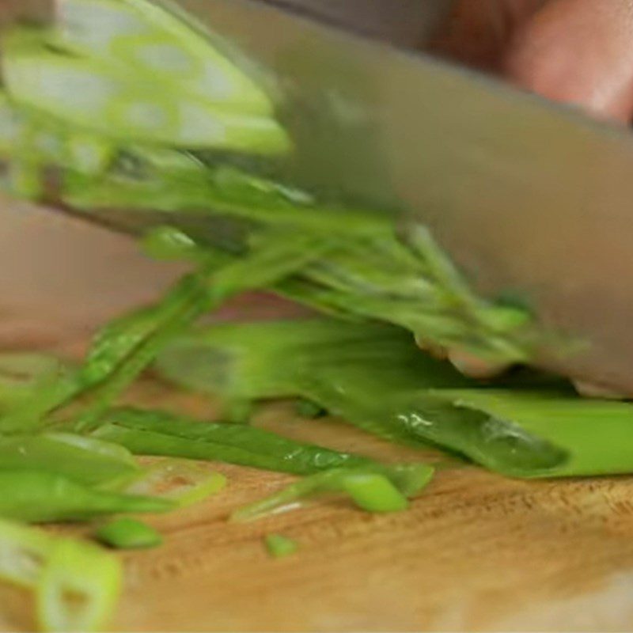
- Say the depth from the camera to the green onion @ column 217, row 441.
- ~35.8 cm
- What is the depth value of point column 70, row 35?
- ~37.2 cm
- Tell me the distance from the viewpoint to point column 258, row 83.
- ~36.0 cm
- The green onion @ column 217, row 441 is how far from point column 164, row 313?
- ~2.6 cm
